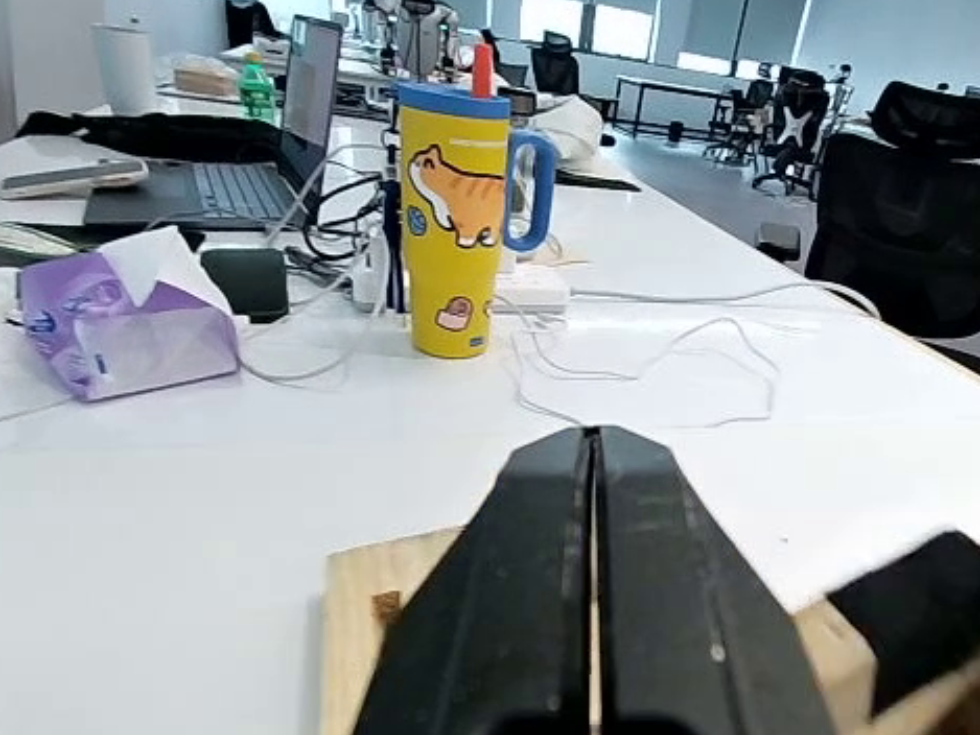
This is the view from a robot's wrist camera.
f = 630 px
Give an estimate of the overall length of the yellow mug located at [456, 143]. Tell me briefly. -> Roughly 20.6 cm at its longest.
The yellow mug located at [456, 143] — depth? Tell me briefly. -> About 46.6 cm.
